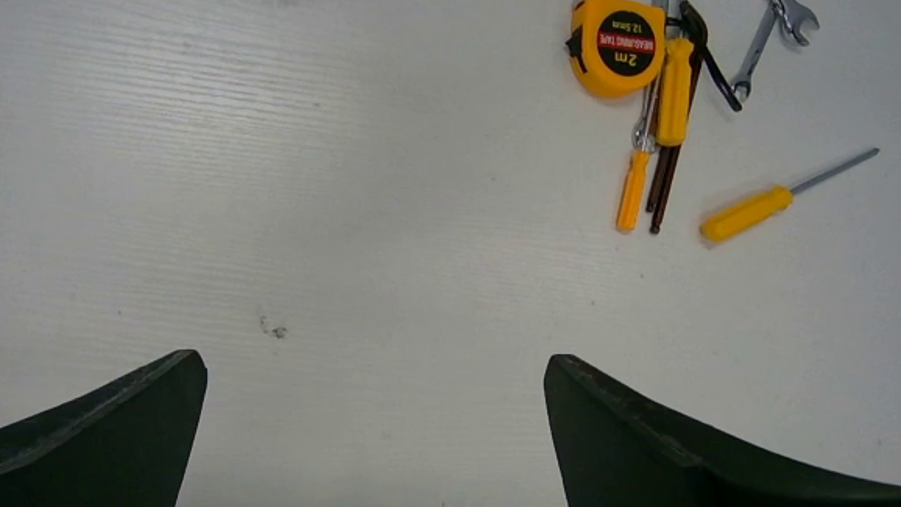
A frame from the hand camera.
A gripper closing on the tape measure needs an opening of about 6 centimetres.
